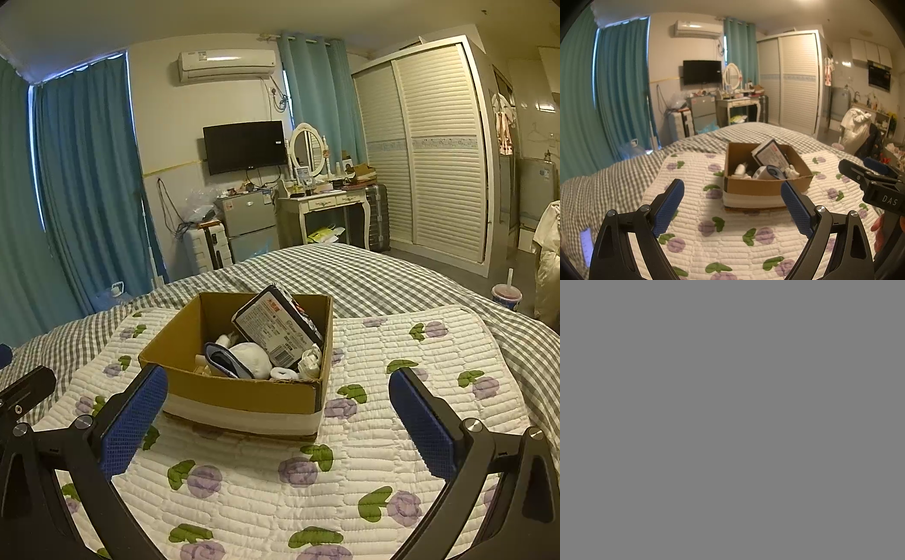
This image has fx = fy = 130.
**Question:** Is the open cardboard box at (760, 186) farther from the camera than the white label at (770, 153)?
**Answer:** no

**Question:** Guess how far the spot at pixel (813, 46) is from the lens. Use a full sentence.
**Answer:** The camera is separated from the spot at pixel (813, 46) by 146.8 cm.

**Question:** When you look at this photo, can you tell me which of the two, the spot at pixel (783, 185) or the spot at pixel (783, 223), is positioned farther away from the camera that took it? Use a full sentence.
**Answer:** When the spot at pixel (783, 185) and the spot at pixel (783, 223) are compared by camera distance, the farther is the spot at pixel (783, 223).

